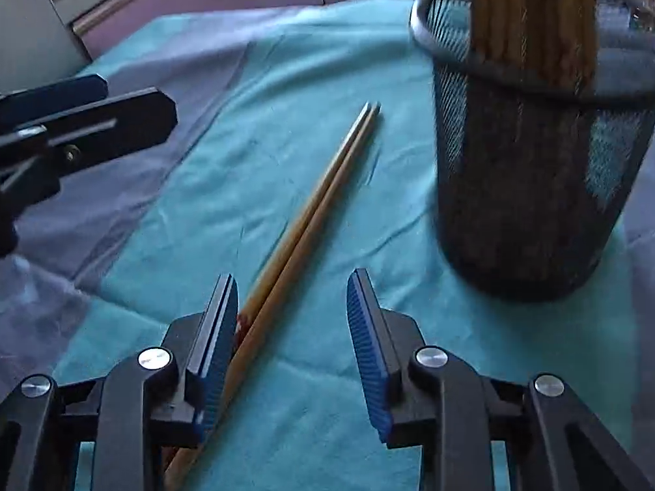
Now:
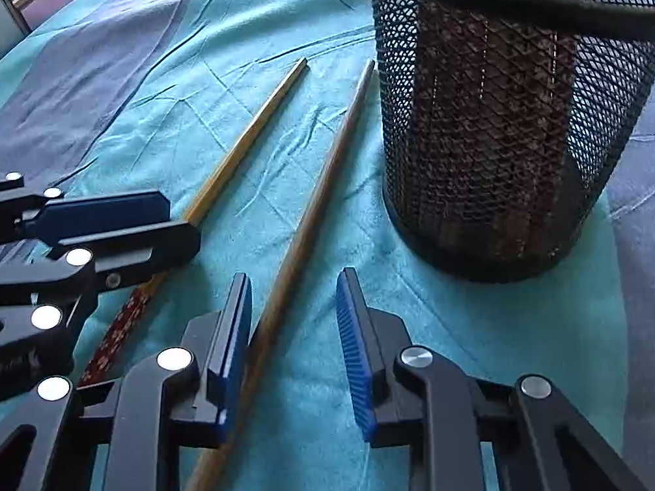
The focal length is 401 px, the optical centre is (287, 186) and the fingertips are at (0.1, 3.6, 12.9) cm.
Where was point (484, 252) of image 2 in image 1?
[514, 273]
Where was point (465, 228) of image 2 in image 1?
[499, 254]
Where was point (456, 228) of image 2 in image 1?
[492, 254]
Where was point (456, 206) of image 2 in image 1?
[493, 236]
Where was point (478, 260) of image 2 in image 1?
[511, 281]
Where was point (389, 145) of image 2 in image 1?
[440, 186]
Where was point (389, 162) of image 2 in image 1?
[440, 199]
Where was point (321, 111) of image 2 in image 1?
[381, 152]
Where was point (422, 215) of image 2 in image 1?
[466, 244]
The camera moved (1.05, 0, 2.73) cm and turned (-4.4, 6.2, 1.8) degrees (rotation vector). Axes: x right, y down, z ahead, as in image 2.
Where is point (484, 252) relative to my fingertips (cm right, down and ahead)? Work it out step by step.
In image 1: (514, 273)
Lens distortion: too large to triangulate
Depth by eye ≈ 11.3 cm
Right of the camera ≈ 6.1 cm
Down from the camera ≈ 2.0 cm
Offset = (right, down, depth) - fingertips = (6.1, 2.0, 11.3) - (0.1, 3.6, 12.9) = (6.0, -1.6, -1.6) cm
If I closed now, would that point be between the fingertips? no
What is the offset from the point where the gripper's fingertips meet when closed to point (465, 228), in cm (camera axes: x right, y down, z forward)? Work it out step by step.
In image 1: (499, 254)
Lens distortion: too large to triangulate
Depth by eye ≈ 11.1 cm
Right of the camera ≈ 5.3 cm
Down from the camera ≈ 1.3 cm
Offset = (right, down, depth) - fingertips = (5.3, 1.3, 11.1) - (0.1, 3.6, 12.9) = (5.2, -2.3, -1.8) cm
If I closed now, would that point be between the fingertips? no
